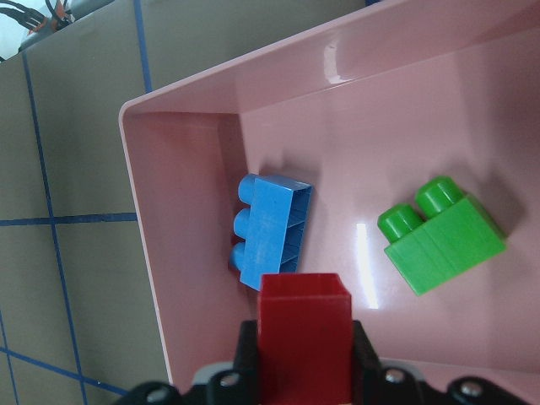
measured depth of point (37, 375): 0.666m
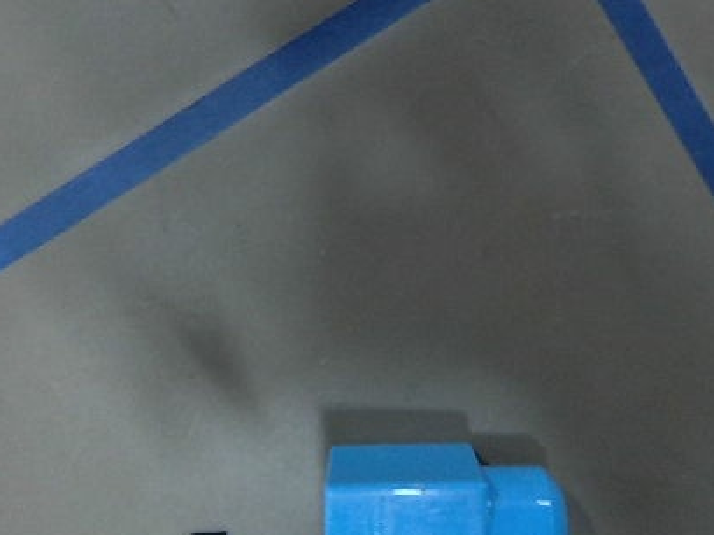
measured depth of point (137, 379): 0.216m
